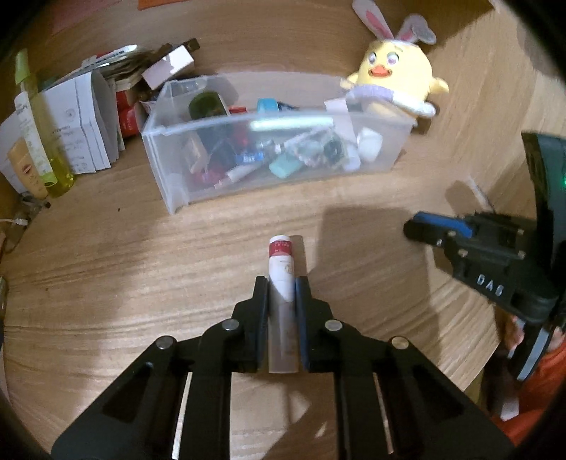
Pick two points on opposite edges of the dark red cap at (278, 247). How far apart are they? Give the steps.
Real span ≈ 1.4 cm
Edges: (269, 248), (291, 247)
Span in the image = √((291 - 269)² + (248 - 247)²) = 22 px
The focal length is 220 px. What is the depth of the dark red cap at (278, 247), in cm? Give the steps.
Depth = focal length × real span / span in the image = 220 × 1.4 / 22 = 14.0 cm
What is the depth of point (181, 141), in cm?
12.6
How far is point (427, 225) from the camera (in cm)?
15.0
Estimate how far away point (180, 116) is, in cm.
23.9
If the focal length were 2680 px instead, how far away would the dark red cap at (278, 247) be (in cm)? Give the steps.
Depth = focal length × real span / span in the image = 2680 × 1.4 / 22 = 170.5 cm
